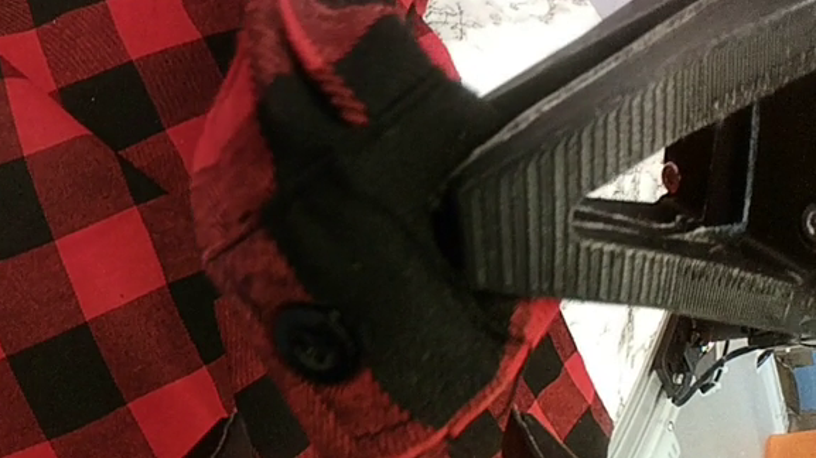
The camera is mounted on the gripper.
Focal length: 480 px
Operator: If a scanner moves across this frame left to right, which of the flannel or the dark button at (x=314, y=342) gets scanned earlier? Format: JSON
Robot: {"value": "the flannel"}
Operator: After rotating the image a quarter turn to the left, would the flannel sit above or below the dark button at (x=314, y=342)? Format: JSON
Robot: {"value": "below"}
